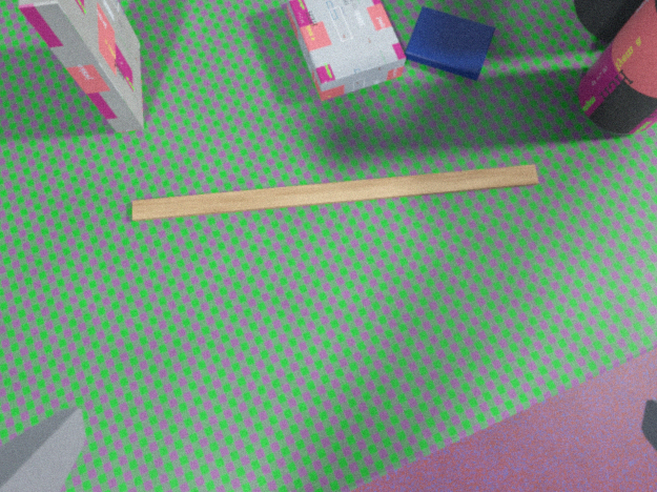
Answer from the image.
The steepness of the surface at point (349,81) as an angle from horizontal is 90°.
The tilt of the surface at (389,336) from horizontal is 0°.
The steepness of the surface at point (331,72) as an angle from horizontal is 0°.
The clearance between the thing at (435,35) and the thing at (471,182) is 2.5 in.
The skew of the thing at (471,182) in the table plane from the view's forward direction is 83°.
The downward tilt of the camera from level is 74°.
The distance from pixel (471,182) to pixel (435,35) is 4.2 in.
